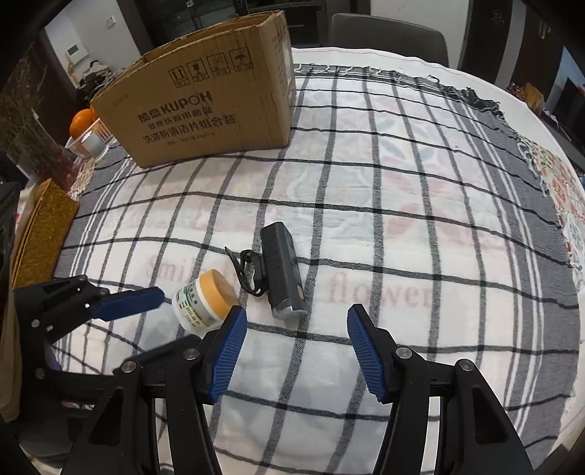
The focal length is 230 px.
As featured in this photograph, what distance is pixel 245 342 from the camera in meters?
0.162

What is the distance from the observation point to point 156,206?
23.2 cm

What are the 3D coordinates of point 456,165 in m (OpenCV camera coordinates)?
(0.194, -0.104, 0.206)

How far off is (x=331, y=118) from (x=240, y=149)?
4.94 inches

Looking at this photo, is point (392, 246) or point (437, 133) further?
point (437, 133)

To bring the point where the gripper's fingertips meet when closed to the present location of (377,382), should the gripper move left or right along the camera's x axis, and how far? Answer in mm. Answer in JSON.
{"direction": "right", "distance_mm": 29}

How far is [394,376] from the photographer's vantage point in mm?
66

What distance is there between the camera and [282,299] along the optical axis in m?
0.146

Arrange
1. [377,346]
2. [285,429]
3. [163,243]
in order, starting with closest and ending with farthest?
1. [377,346]
2. [285,429]
3. [163,243]

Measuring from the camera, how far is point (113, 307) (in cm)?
11.0

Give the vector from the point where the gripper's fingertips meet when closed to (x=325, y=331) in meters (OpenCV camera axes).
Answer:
(0.021, 0.022, 0.030)

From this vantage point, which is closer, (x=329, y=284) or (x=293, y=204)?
(x=329, y=284)

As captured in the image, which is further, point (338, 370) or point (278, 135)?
point (278, 135)

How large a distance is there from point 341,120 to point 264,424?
1.092 ft

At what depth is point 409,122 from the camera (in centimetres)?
24.3

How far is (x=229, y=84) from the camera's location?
6.23 inches

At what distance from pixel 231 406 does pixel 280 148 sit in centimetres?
26.1

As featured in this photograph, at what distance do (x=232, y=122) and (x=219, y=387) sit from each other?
0.762 ft

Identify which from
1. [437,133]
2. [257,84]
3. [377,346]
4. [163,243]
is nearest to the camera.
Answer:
[377,346]

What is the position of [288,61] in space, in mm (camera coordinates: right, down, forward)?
(-9, -236, 206)

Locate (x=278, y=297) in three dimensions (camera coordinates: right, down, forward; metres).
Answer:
(-0.011, 0.030, 0.147)

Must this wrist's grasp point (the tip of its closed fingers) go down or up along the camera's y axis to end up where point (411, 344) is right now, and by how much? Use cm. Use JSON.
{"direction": "down", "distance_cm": 3.4}

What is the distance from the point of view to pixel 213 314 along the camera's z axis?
0.462 feet

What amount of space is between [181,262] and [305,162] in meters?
0.162

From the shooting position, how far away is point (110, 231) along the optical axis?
23.1 centimetres

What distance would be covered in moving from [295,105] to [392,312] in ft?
0.969

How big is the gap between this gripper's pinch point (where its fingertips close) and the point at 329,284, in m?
0.051
